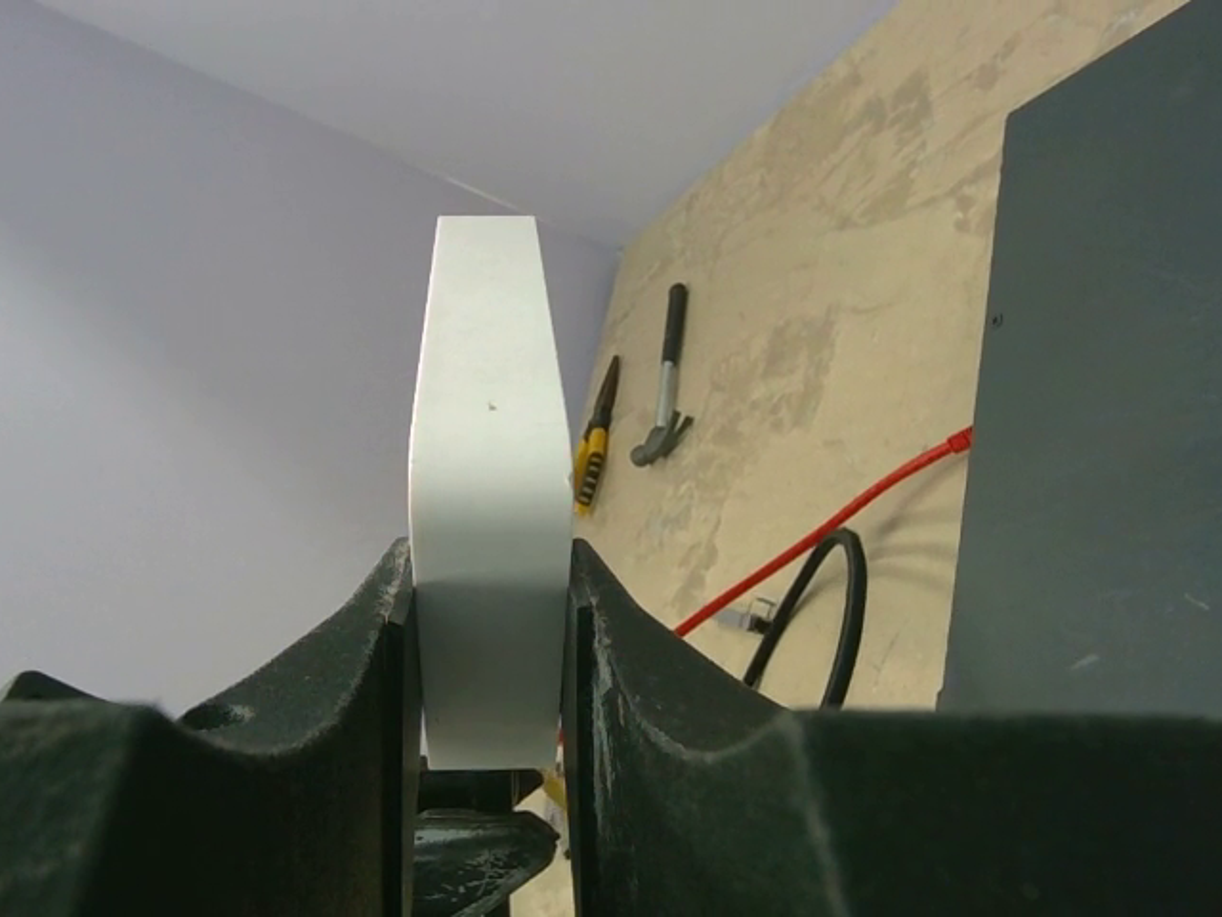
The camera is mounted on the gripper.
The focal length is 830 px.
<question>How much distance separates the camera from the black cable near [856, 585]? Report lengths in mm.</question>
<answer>392mm</answer>
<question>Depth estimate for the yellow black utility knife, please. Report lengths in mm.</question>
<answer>769mm</answer>
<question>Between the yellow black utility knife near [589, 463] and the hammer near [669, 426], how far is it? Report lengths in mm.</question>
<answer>138mm</answer>
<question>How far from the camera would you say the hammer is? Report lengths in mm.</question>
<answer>642mm</answer>
